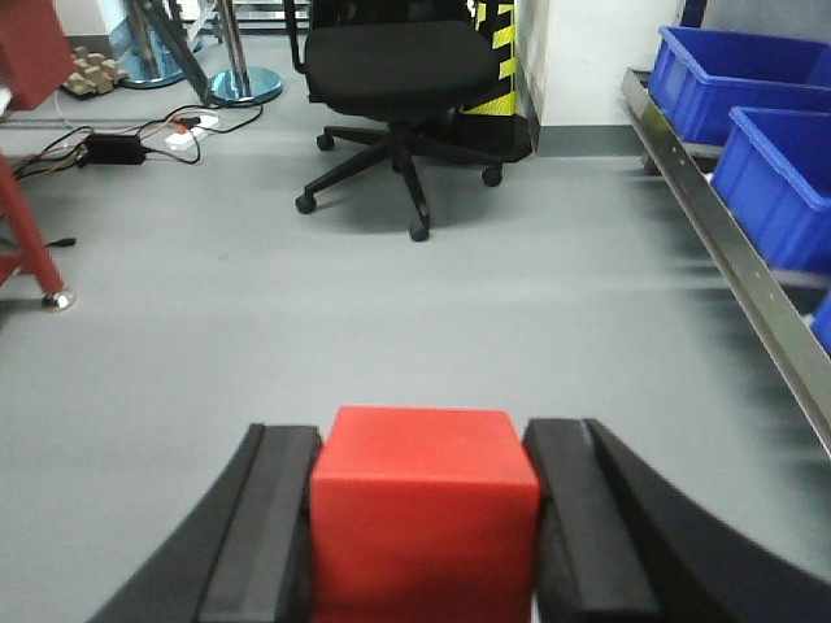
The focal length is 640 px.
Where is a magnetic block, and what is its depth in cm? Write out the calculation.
Pixel: (425, 493)
Edge pixels: (310, 514), (536, 514)
Span in the image = 536 − 310 = 226 px
Real span ≈ 3.4 cm
Distance = focal length × real span / span in the image = 640 × 3.4 / 226 = 9.6 cm
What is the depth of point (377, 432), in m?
0.108
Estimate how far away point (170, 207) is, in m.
1.934
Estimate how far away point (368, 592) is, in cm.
9.9
